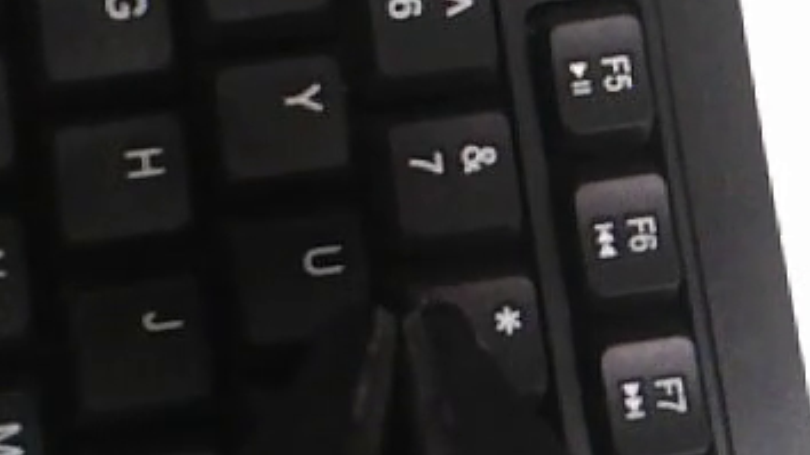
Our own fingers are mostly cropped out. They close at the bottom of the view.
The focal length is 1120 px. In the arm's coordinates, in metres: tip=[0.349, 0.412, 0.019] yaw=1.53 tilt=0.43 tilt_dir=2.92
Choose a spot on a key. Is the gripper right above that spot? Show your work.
Key: pixel (280, 108)
Going straight down, the gripper lands at: (392, 435)
Error right in the image ~ -0.013 m
Error up in the image ~ 0.036 m
Image right, in the arm's axes = (cos(yaw), sin(yaw)) = (cos(1.53), sin(1.53)) = (0.041, 0.999)
Image up, in the arm's axes = (-sin(yaw), cos(yaw)) = (-0.999, 0.041)
Move = error right * image right + error up * image up = -0.013 * (0.041, 0.999) + 0.036 * (-0.999, 0.041) = (-0.036, -0.012) m
New position = tip + move = (0.349, 0.412) + (-0.036, -0.012) = (0.313, 0.400) m
Distance to move = sqrt((-0.036)**2 + (-0.012)**2) = 0.038 m
Lined up (within 0.02 m)? 0.038 >= 0.02, so no
